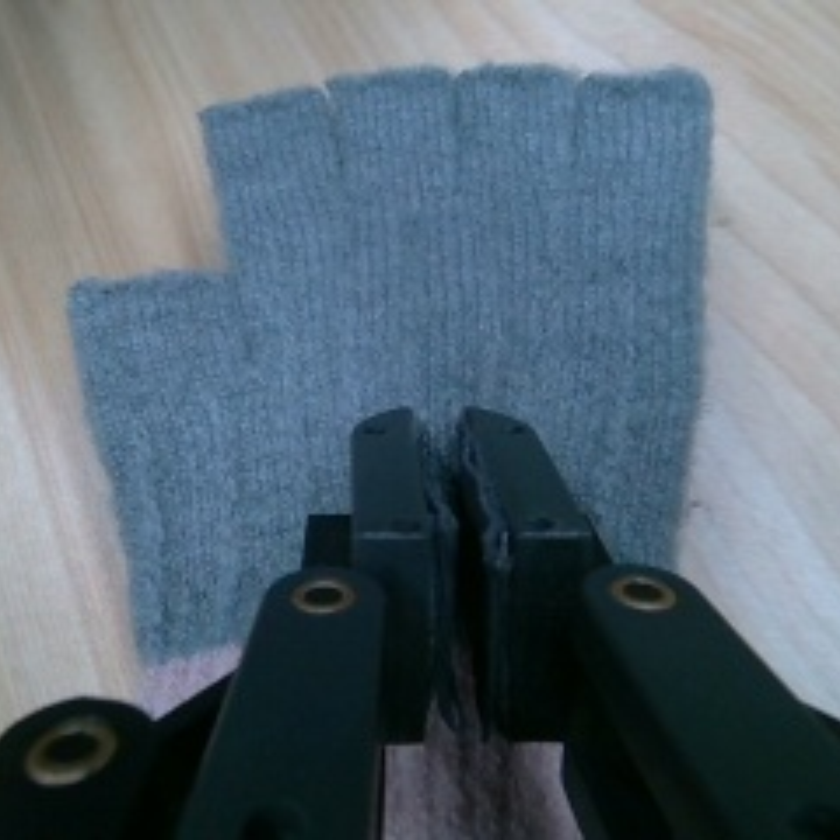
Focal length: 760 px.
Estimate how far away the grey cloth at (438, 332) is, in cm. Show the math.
True span ~ 9.8 cm
Endpoints: (89, 401), (697, 282)
Apparent span = sqrt((697 - 89)**2 + (401 - 282)**2) = 620 px
Depth = focal length * true span / apparent span = 760 * 9.8 / 620 = 12.0 cm
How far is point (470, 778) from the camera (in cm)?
11.0
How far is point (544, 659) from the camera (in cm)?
7.3
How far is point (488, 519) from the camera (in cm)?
8.0
